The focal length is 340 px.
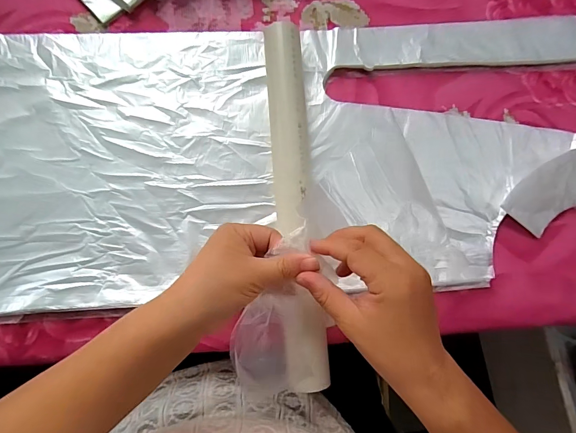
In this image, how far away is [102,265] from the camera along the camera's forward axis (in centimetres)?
34.4

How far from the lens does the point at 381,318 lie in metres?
0.225

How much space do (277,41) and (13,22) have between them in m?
0.290

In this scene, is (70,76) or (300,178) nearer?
(300,178)

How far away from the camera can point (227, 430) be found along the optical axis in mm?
298

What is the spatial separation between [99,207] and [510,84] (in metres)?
0.477

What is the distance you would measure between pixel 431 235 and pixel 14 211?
16.43 inches

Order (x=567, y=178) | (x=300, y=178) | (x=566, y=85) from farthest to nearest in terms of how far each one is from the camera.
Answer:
(x=566, y=85), (x=567, y=178), (x=300, y=178)

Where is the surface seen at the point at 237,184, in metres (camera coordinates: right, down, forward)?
(-0.054, -0.034, 0.366)

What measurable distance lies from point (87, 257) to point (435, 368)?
12.81 inches

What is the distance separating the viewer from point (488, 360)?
0.937m

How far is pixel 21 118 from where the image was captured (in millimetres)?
355

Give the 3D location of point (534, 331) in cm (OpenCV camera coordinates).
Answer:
(55.0, 25.6, 76.7)

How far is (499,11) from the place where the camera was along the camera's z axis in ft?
1.358

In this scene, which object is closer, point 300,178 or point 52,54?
point 300,178

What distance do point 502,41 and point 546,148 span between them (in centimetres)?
13.5

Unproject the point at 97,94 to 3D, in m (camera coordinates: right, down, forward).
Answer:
(-0.203, -0.129, 0.365)

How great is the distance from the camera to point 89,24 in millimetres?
381

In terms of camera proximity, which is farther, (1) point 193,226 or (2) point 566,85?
(2) point 566,85

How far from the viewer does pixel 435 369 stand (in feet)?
0.751

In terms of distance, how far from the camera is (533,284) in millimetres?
367

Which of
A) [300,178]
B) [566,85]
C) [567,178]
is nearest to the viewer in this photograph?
[300,178]

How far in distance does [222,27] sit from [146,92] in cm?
11.5
